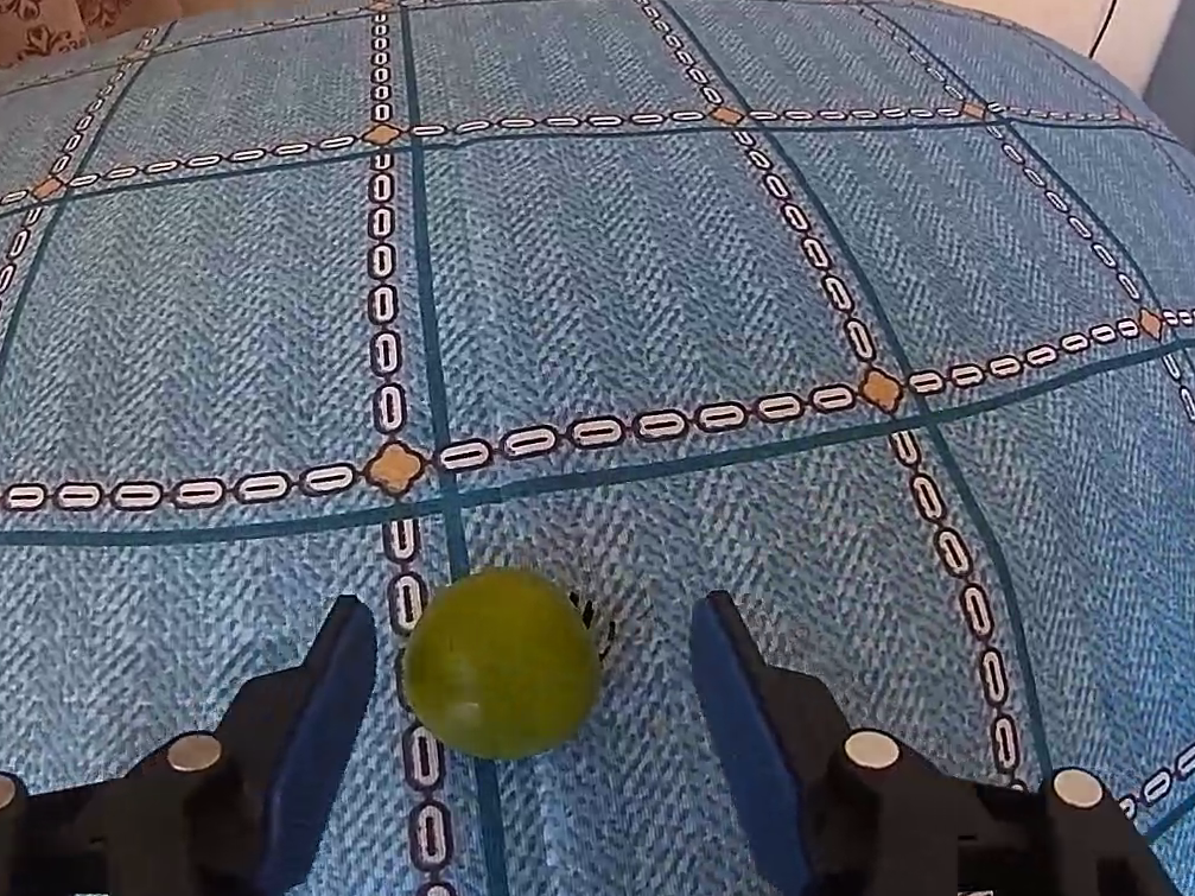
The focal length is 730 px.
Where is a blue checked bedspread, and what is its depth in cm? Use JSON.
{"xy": [833, 305], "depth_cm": 19.5}
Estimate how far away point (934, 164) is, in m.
0.238
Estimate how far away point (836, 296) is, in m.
0.197
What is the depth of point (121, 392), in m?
0.172
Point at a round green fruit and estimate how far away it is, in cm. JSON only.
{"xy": [496, 665], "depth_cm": 11.6}
